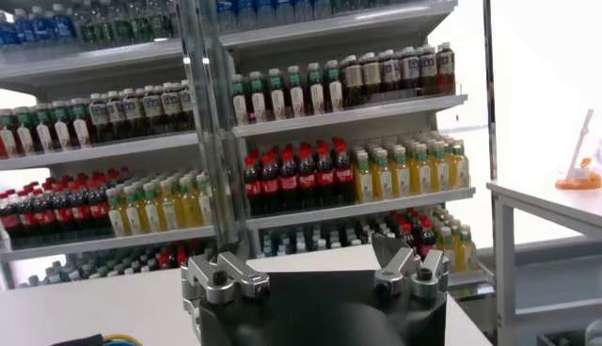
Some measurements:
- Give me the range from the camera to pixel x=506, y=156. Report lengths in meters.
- 1.571 meters
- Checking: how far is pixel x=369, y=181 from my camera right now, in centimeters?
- 118.7 centimeters
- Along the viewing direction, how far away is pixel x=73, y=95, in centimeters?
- 148.0 centimeters
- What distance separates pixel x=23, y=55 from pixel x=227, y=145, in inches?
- 34.2 inches
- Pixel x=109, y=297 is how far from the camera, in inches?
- 23.3 inches
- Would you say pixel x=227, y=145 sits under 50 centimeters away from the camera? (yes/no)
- no
